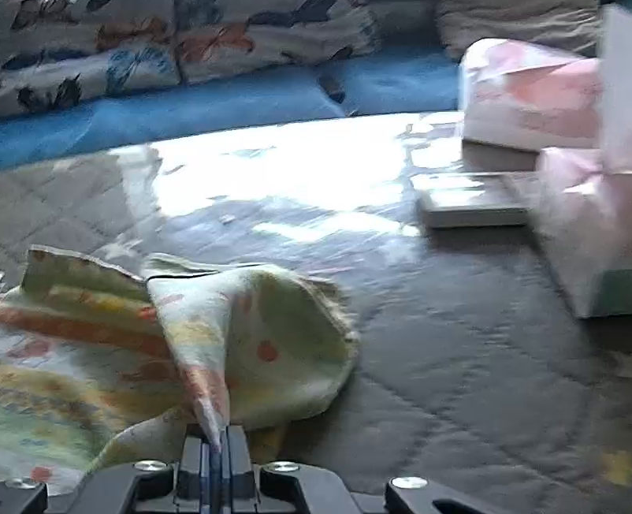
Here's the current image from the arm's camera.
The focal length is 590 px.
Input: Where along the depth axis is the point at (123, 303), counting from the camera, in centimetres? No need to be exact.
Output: 27 cm
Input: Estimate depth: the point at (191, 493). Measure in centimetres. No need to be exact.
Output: 9 cm
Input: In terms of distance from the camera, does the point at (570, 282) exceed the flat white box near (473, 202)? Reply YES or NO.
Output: NO
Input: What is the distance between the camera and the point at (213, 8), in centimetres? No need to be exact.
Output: 160 cm
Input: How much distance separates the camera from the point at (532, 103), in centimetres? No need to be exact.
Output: 40 cm
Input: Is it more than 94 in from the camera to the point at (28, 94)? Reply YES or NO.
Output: NO
